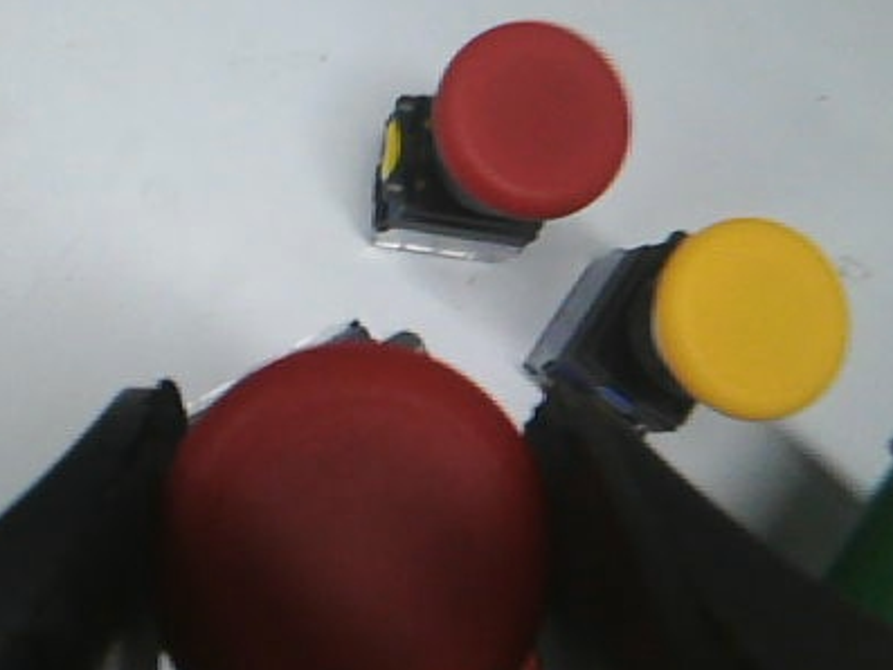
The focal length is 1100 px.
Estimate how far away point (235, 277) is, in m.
0.268
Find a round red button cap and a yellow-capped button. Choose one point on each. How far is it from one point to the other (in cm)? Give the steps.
Round red button cap: at (356, 542), depth ≈ 10.5 cm
Yellow-capped button: at (750, 306), depth ≈ 20.8 cm
Difference in the image plane ≈ 7.5 cm
Depth difference = 20.8 - 10.5 = 10.3 cm
Straight-line distance = √(difference in the image plane² + depth difference²) = √(7.5² + 10.3²) = 12.7 cm
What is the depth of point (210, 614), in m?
0.105
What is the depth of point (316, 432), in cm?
10.8
